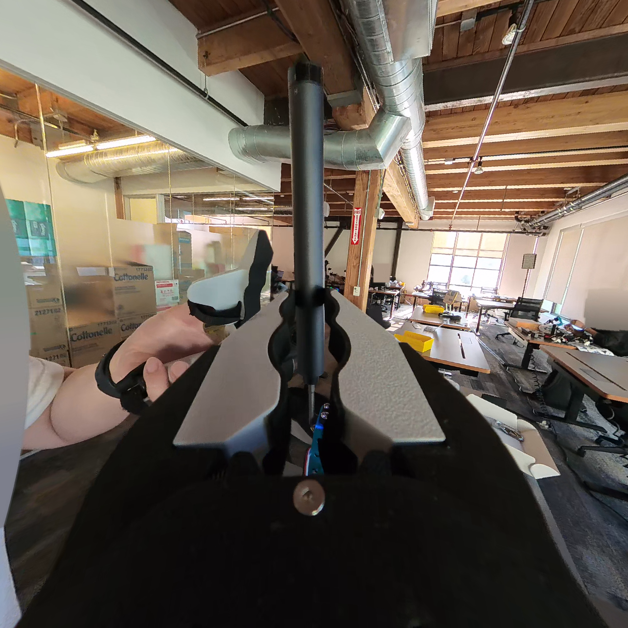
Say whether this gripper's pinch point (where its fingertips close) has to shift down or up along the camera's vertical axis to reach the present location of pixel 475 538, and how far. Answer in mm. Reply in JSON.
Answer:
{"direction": "down", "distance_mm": 51}

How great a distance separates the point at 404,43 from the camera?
153.0 cm

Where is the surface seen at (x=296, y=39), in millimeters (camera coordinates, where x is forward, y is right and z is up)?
(1742, -114, 1814)

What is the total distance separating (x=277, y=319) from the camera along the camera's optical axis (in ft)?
0.353

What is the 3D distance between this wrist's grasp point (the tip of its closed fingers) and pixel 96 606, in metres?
0.131

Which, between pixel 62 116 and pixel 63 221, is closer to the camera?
pixel 63 221

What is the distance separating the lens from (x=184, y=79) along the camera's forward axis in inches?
88.89

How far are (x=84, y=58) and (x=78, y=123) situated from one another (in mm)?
2621

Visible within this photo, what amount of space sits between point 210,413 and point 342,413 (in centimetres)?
3.6

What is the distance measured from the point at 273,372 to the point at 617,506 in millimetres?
2994

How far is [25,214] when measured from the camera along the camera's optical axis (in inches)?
66.28

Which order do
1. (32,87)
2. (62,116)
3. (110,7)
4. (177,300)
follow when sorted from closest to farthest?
(110,7) → (177,300) → (32,87) → (62,116)

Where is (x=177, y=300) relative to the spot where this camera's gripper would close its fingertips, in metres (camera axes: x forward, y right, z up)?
(2.618, -1.431, 0.130)

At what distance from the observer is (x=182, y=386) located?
7.8cm

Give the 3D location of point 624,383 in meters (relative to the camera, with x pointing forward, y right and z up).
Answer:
(1.934, 2.280, -0.510)

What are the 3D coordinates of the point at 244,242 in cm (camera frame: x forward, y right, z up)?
(357.2, -94.7, 97.3)

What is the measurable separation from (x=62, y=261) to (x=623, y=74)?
15.015 feet

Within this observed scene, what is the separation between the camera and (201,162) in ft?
9.092

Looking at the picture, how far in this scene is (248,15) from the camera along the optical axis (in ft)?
7.173

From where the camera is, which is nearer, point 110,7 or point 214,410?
point 214,410

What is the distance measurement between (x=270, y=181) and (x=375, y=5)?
2625 mm

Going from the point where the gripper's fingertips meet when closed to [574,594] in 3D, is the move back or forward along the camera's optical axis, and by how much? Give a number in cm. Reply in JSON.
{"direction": "back", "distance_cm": 11.1}

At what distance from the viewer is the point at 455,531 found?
4.6 centimetres

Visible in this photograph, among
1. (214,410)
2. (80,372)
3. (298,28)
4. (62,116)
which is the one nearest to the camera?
(214,410)

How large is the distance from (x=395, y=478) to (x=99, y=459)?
253.3 centimetres

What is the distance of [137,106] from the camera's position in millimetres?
2072

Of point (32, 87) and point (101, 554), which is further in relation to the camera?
point (32, 87)
